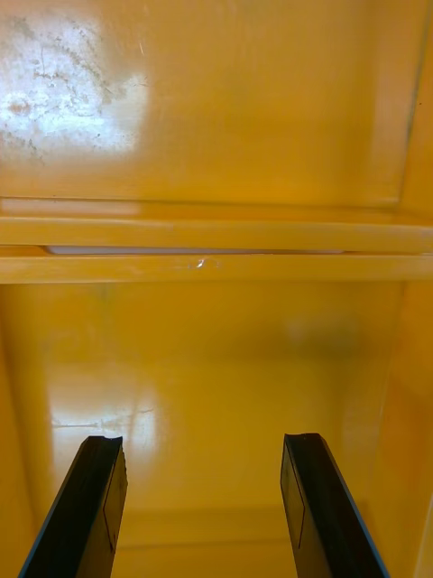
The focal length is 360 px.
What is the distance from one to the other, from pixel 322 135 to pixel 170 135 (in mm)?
101

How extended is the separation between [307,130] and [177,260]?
129mm

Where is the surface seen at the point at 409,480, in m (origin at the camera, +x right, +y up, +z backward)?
(0.151, -0.150, -0.262)

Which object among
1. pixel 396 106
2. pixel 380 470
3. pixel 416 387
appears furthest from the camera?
pixel 380 470

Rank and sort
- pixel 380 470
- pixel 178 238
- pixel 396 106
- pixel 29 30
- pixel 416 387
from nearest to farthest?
pixel 178 238, pixel 29 30, pixel 396 106, pixel 416 387, pixel 380 470

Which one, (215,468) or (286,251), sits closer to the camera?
(286,251)

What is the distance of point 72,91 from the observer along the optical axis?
0.22 metres

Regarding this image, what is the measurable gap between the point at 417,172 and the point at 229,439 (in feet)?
0.81

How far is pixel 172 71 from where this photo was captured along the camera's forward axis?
21.9 centimetres

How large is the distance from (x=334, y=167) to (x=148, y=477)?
287 mm

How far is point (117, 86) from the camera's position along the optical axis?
21.9cm

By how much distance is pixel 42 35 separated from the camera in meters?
0.21

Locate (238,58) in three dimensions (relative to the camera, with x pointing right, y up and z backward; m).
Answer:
(0.019, 0.138, -0.219)

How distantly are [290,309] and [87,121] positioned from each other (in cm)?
19.0

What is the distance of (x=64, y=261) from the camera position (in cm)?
18.2

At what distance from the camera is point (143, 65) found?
0.22m

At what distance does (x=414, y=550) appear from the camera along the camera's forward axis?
0.26m

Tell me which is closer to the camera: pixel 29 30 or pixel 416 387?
pixel 29 30

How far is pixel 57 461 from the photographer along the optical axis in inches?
11.51

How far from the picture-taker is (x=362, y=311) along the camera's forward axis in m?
0.27

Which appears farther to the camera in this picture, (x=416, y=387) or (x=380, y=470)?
(x=380, y=470)

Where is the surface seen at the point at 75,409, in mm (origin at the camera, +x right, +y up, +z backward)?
(-105, -102, -280)

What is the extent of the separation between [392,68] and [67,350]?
296mm
